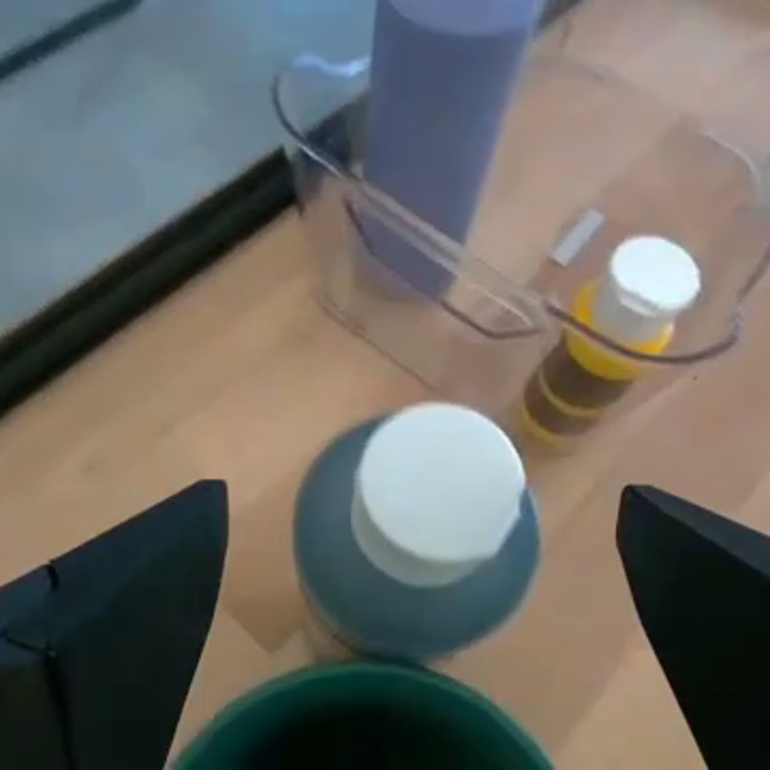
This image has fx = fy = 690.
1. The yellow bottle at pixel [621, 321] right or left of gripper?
right
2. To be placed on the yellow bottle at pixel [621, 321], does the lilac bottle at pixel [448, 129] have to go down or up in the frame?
down
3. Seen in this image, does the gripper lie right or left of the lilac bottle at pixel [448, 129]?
left
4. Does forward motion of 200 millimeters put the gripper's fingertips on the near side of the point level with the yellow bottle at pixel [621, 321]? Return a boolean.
false
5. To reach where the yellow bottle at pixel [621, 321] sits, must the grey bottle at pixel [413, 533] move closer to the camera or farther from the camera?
farther
